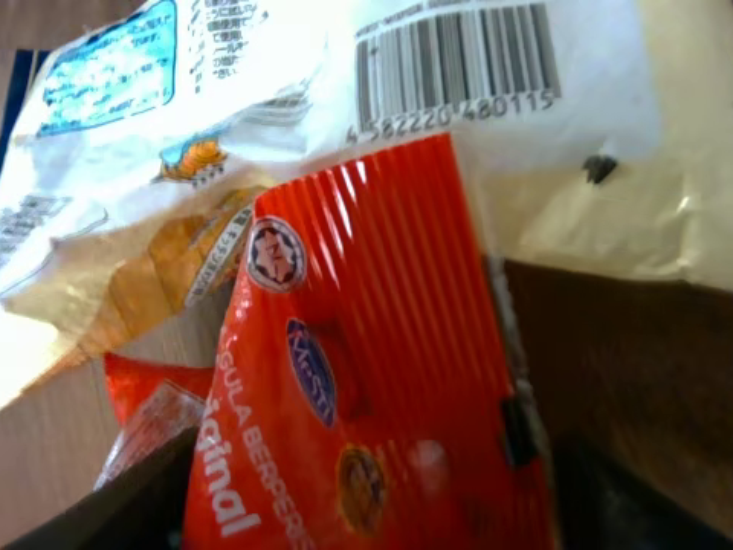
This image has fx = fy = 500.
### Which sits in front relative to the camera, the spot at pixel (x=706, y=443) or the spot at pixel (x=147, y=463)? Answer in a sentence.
Checking the spot at pixel (x=706, y=443) against the spot at pixel (x=147, y=463), the one with less depth is the spot at pixel (x=147, y=463).

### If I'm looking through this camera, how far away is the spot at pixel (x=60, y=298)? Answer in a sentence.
The depth at the spot at pixel (x=60, y=298) is 0.138 meters.

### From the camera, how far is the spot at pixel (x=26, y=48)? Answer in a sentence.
The distance from the camera to the spot at pixel (x=26, y=48) is 0.264 meters.

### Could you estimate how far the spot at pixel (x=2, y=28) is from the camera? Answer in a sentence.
The z-distance from the camera to the spot at pixel (x=2, y=28) is 0.279 meters.

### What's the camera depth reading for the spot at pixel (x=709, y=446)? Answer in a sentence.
Along the camera's viewing axis, the spot at pixel (x=709, y=446) is 0.107 meters out.

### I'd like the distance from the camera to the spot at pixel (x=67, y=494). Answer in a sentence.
In camera coordinates, the spot at pixel (x=67, y=494) has a depth of 0.207 meters.

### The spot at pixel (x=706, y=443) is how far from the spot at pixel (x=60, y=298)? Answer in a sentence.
Between the spot at pixel (x=60, y=298) and the spot at pixel (x=706, y=443), the distance is 0.166 meters.

